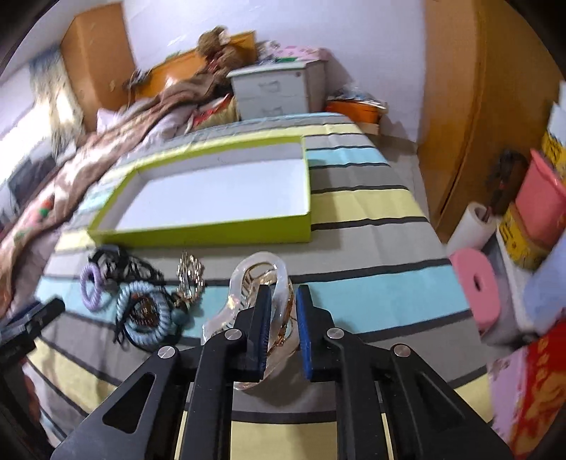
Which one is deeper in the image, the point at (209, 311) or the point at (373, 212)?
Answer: point at (373, 212)
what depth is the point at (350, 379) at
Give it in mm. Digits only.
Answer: 54
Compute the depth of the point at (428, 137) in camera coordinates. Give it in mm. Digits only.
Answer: 827
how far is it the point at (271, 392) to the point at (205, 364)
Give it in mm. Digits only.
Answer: 78
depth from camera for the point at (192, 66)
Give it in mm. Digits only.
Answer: 1208
